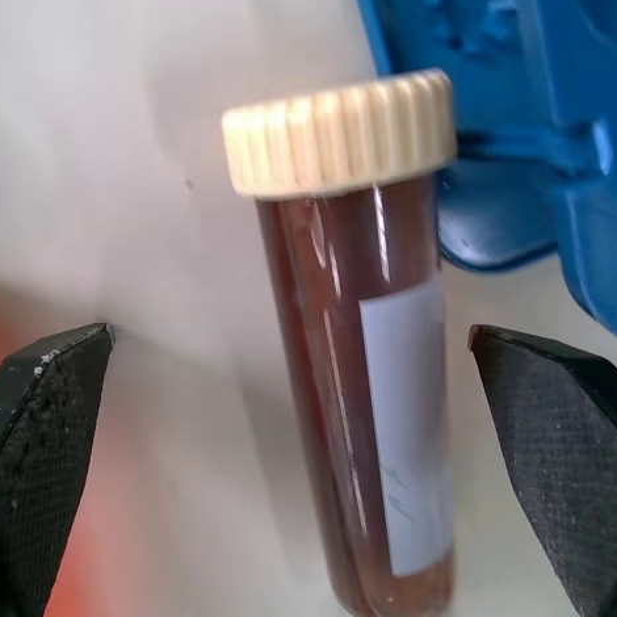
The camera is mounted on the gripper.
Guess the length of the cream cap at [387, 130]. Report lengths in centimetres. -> 3.3 cm
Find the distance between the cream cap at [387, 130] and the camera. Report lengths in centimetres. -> 7.0 cm
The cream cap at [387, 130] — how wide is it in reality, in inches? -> 0.5 in
